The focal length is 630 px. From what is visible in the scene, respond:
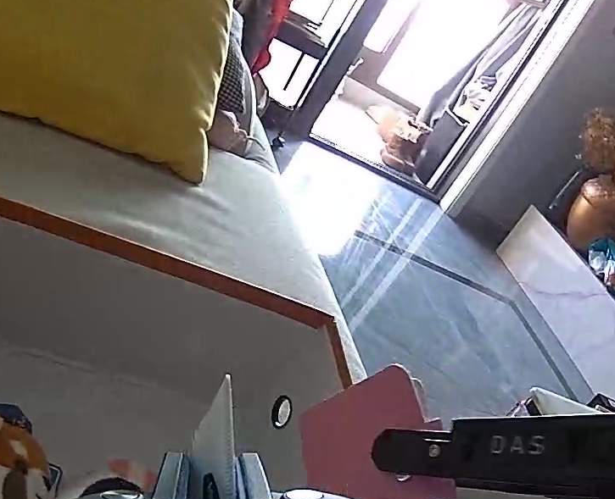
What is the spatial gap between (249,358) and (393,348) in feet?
4.51

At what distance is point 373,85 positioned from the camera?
305.3cm

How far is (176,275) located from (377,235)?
2.00 meters

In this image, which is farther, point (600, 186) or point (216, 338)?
point (600, 186)

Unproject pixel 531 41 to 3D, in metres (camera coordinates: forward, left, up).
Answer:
(2.618, -1.021, 0.942)

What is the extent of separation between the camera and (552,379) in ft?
6.96

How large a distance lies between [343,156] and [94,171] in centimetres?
226.2

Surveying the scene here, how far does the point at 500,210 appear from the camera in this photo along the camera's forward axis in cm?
282.1

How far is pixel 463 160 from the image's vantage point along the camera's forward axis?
291.6cm

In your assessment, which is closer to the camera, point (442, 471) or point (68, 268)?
point (442, 471)

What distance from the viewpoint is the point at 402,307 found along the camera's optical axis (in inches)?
76.95

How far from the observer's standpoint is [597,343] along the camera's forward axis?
223.7 centimetres

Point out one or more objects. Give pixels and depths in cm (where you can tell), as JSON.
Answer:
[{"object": "booklet", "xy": [360, 439], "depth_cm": 21.3}, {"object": "orange box", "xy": [86, 236], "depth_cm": 31.2}, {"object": "white printed tube", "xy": [219, 429]}]

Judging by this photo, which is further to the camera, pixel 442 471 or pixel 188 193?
pixel 188 193

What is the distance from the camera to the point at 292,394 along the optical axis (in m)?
0.39

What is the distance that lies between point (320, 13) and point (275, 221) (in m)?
1.73

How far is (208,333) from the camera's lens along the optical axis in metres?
0.37

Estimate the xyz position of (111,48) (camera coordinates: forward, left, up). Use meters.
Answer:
(0.651, 0.209, 0.226)
